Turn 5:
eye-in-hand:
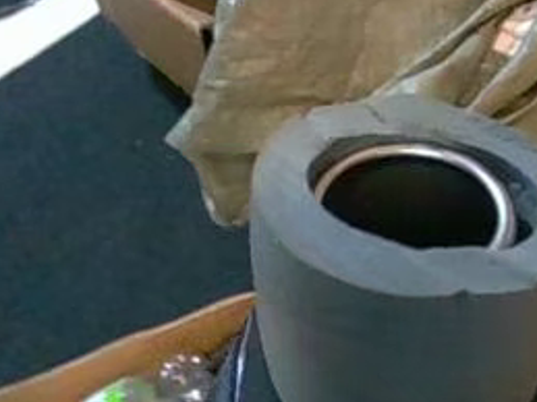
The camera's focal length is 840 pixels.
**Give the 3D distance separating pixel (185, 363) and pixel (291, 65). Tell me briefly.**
About 34.3 centimetres apart.

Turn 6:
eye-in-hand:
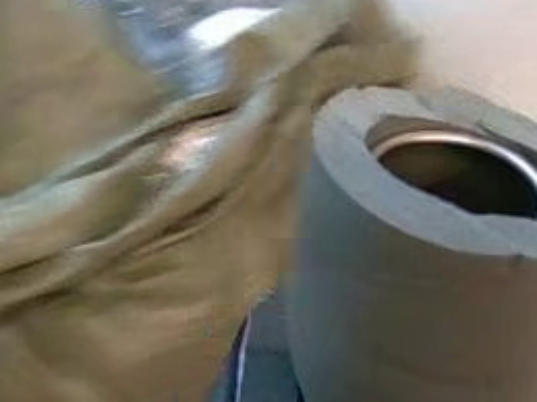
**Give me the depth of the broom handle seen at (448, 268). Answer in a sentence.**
Its depth is about 5.8 centimetres.

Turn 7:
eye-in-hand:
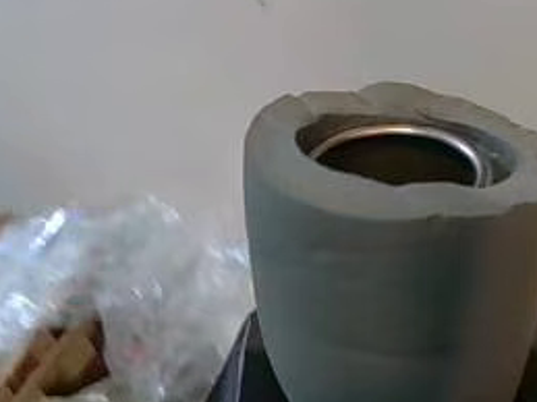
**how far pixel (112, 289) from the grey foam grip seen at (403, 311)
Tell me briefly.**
Looks like 95.2 centimetres.

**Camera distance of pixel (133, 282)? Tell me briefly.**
98.3 centimetres or so.

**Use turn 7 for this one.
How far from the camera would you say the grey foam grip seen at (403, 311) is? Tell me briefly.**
Around 6.1 centimetres.

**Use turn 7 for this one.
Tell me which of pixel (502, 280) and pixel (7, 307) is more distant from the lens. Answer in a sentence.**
Pixel (7, 307), it's more distant.

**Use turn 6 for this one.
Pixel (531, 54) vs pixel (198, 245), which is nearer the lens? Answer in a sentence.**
That would be pixel (198, 245).

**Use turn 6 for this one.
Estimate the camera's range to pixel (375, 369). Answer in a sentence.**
It's 6.4 centimetres away.

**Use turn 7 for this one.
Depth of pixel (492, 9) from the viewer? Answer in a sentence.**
That's 61.3 centimetres.

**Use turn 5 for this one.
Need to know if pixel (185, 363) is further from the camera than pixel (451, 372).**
yes

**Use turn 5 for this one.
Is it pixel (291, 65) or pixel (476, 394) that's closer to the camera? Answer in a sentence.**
Pixel (476, 394) is in front.

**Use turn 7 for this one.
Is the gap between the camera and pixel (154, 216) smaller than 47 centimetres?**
no

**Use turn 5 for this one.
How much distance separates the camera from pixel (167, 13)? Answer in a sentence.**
I'd say 115.8 centimetres.

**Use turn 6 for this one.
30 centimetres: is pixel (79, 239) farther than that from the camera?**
yes

